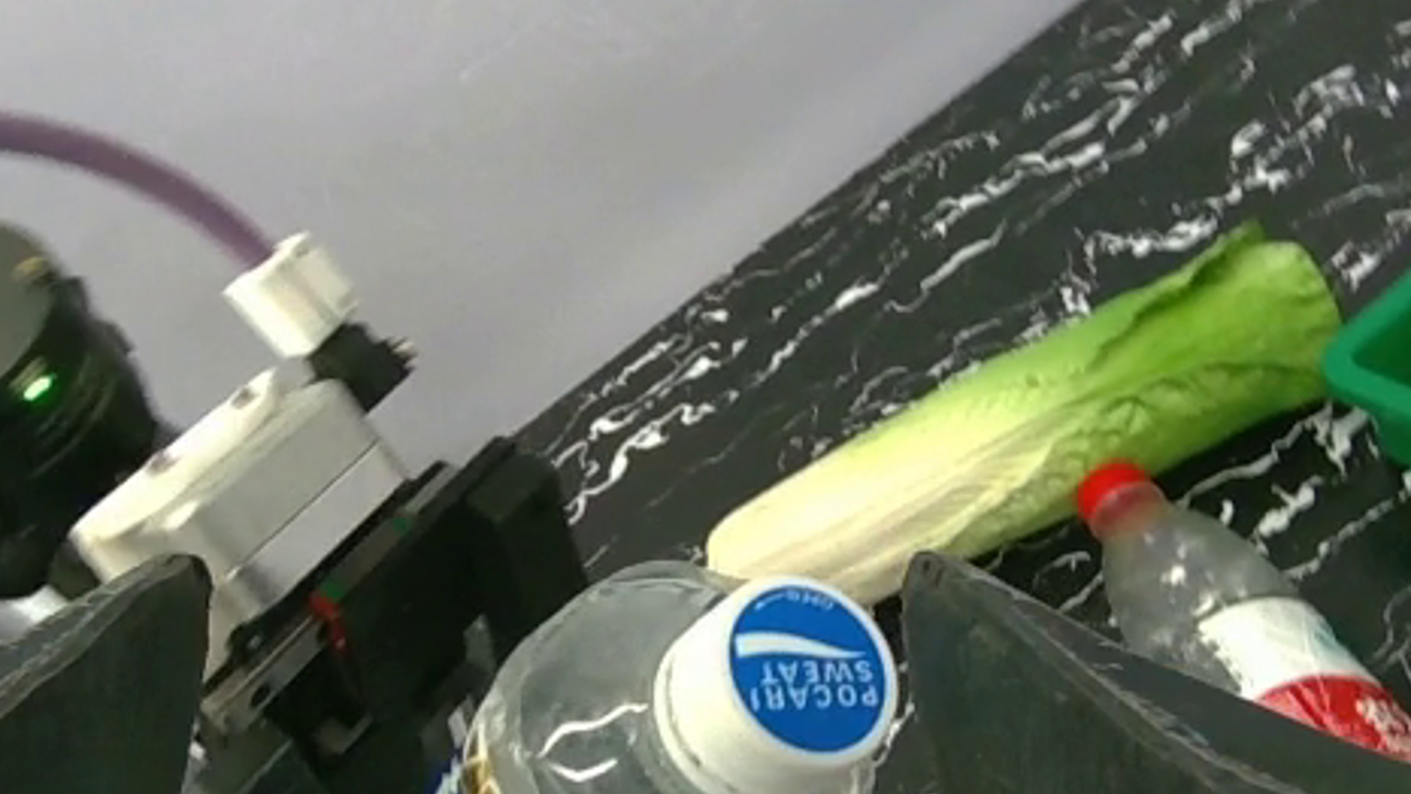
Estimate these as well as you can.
[request] To move the view from the red cap seen at x=1112, y=480 over to the white cap seen at x=776, y=701, should the camera pan right or left?
[reply] Left.
[request] Suppose a lens blur is added that grows stronger with distance from the camera. Which of the white cap seen at x=776, y=701 or the red cap seen at x=1112, y=480 would be less blurred?
[reply] The white cap.
[request] Which way would a fan aimed from the white cap seen at x=776, y=701 at the red-capped bottle seen at x=1200, y=601 push the air, left or right as seen by the camera?
[reply] Right.
[request] If a banner gradually covered the image from the bottom up, which of the white cap seen at x=776, y=701 or the red cap seen at x=1112, y=480 would be hidden first?
[reply] The white cap.
[request] A robot must accept the correct claim about distance to the camera. Which does it accept: the white cap seen at x=776, y=701 is nearer or the red cap seen at x=1112, y=480 is nearer?
[reply] The white cap is nearer.
